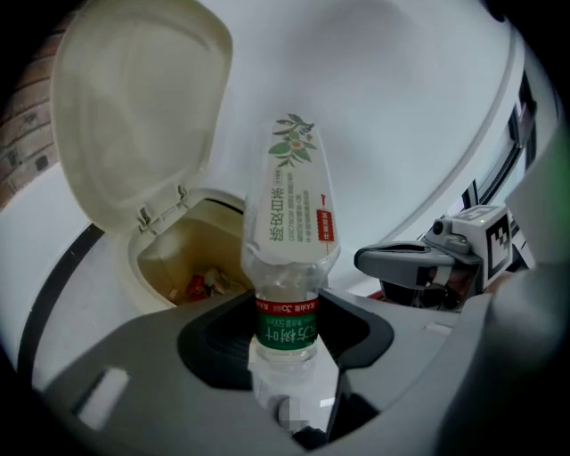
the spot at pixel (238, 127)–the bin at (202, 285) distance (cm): 37.9
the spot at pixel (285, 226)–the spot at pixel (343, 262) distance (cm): 46.4
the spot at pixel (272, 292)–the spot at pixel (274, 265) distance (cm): 1.6
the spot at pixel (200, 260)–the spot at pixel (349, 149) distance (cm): 44.2
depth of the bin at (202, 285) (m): 0.299
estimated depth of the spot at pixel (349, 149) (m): 0.242
